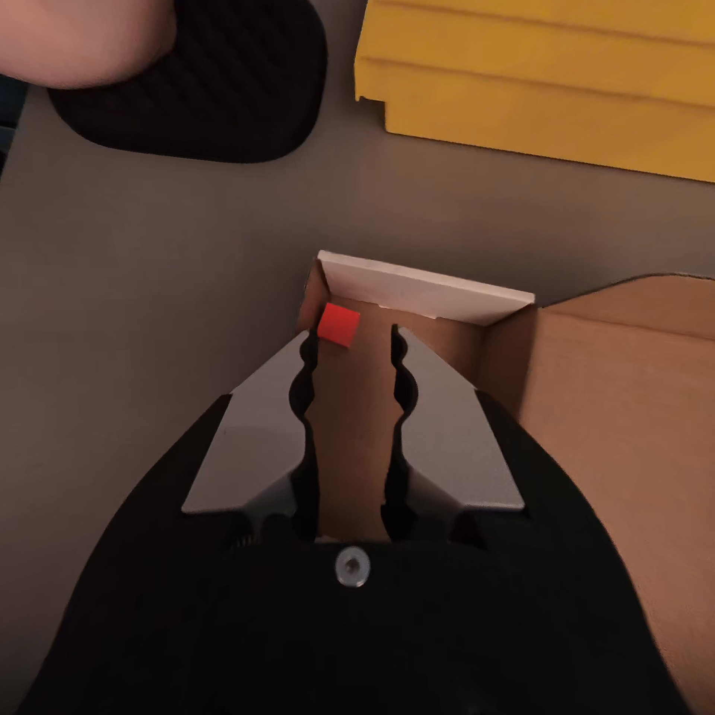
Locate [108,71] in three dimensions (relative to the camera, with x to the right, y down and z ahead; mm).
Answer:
(-151, -173, 182)

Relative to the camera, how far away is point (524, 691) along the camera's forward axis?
0.126 feet

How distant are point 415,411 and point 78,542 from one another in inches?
9.10

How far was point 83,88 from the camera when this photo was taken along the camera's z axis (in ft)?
0.639

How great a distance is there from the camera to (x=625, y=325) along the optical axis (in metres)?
0.128

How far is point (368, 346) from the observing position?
190 mm

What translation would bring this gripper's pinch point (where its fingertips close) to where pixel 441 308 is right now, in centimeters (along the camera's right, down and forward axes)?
(4.9, -1.4, 1.8)

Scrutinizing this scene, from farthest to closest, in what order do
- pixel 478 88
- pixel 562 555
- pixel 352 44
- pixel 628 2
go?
pixel 352 44
pixel 478 88
pixel 628 2
pixel 562 555

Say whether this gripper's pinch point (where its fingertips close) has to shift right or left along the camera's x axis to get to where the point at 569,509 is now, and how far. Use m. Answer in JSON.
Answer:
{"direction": "right", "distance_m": 0.046}

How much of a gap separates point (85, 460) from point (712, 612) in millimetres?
312

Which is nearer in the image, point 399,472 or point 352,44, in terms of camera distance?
point 399,472

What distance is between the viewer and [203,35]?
0.197 metres

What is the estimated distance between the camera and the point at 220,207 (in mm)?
205

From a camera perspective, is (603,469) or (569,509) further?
(603,469)

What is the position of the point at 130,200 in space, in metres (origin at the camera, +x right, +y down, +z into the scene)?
(-0.156, -0.108, 0.206)

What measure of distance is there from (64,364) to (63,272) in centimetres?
6.3

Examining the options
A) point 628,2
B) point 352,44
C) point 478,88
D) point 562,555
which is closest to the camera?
point 562,555

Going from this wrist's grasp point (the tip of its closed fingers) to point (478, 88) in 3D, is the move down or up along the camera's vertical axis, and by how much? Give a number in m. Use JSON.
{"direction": "up", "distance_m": 0.131}

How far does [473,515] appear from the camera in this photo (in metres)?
0.062

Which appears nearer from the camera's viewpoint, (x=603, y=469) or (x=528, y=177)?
(x=603, y=469)

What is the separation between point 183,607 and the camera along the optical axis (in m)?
0.046

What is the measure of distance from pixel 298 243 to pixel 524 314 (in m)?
0.144

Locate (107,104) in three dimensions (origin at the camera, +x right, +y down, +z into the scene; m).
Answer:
(-0.163, -0.165, 0.196)

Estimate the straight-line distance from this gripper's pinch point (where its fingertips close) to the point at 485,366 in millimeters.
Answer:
81

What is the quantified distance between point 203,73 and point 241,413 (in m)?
0.237

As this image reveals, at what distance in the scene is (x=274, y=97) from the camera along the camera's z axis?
0.193 meters

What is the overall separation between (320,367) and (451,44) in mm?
175
